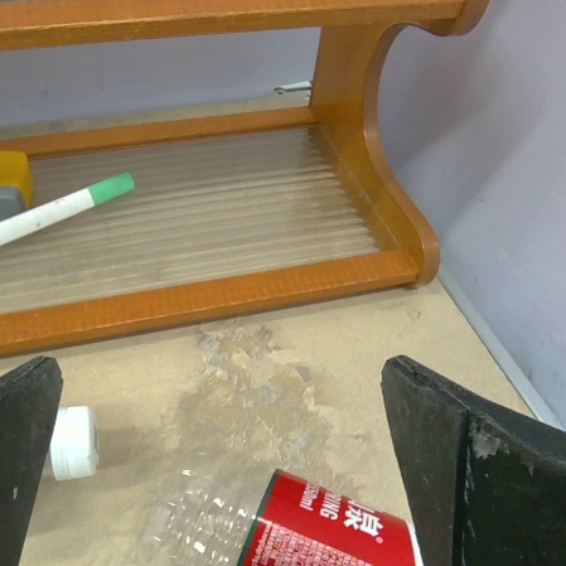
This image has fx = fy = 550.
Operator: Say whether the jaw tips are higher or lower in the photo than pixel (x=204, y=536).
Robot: higher
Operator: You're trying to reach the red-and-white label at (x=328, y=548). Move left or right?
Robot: right
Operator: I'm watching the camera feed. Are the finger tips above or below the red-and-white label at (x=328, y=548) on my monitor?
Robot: above
